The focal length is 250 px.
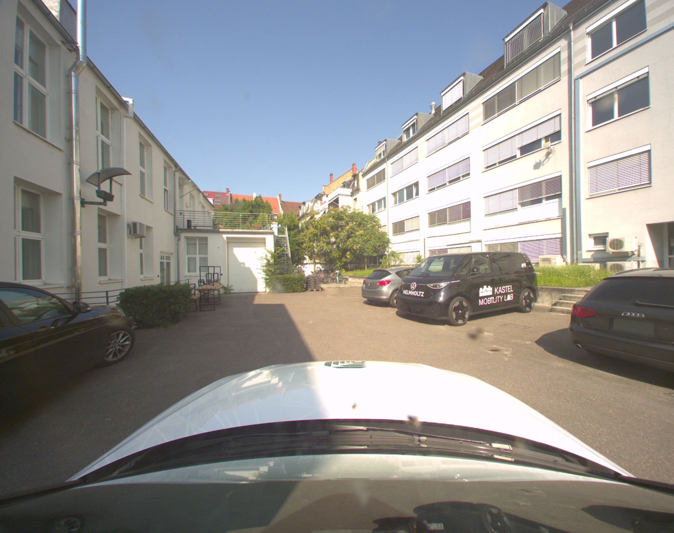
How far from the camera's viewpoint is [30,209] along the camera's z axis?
652cm

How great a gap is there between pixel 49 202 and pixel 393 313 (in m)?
10.0

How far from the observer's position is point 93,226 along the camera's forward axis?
313 inches

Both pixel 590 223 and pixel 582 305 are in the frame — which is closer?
pixel 582 305

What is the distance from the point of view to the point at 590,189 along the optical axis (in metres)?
11.6

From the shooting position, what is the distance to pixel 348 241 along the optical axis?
24222mm

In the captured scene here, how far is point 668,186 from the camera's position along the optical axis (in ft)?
31.1

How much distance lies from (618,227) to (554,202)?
2903 mm

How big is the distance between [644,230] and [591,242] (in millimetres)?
1732

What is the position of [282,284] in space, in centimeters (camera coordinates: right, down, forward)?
(-352, 113, 1496)

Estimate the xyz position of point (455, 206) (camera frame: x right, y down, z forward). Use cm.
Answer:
(841, -425, 1860)

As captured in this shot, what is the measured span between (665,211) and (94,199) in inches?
795

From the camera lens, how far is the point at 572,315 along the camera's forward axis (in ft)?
12.5

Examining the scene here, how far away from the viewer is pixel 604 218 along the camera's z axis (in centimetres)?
1115

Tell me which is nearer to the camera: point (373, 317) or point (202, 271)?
point (373, 317)

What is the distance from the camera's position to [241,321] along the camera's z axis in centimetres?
702

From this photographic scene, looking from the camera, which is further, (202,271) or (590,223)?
(202,271)

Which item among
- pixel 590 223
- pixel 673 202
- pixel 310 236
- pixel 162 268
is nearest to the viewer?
pixel 673 202

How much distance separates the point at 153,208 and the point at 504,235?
19268mm

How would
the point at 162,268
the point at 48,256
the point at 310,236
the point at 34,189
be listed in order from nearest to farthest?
the point at 34,189
the point at 48,256
the point at 162,268
the point at 310,236

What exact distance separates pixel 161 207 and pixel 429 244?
61.2 ft

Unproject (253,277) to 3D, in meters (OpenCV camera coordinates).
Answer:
(-5.97, 0.85, 17.17)

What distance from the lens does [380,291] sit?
9.05 metres
